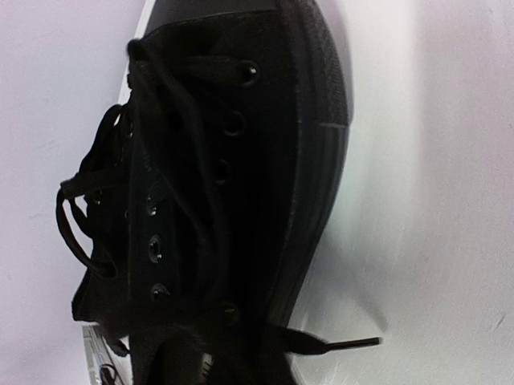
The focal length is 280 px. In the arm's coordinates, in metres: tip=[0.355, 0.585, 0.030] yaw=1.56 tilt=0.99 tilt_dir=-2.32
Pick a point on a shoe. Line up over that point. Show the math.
Shoe: at (206, 180)
Going straight down, the gripper lands at: (299, 316)
Error right in the picture ~ -0.001 m
Error up in the picture ~ 0.054 m
Picture right, in the arm's axes = (cos(yaw), sin(yaw)) = (cos(1.56), sin(1.56)) = (0.011, 1.000)
Picture up, in the arm's axes = (-sin(yaw), cos(yaw)) = (-1.000, 0.011)
Move = error right * picture right + error up * picture up = -0.001 * (0.011, 1.000) + 0.054 * (-1.000, 0.011) = (-0.054, 0.000) m
Goal = tip + move = (0.355, 0.585) + (-0.054, 0.000) = (0.301, 0.585) m
Length of the move = sqrt((-0.054)**2 + 0.000**2) = 0.054 m
Lined up before the move (within 0.02 m)? 0.054 >= 0.02, so no
